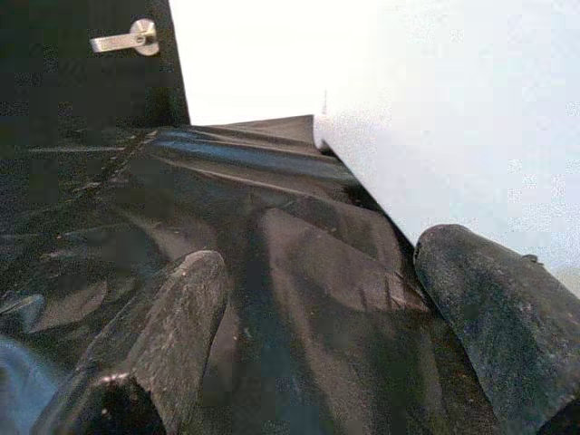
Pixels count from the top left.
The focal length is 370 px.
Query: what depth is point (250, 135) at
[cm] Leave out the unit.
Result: 57
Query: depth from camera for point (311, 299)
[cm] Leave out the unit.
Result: 23
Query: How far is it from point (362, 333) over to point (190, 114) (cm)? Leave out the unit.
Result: 56
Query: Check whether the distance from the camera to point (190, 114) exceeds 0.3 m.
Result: yes
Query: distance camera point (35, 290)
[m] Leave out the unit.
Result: 0.23
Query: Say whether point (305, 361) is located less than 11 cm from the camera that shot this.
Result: no
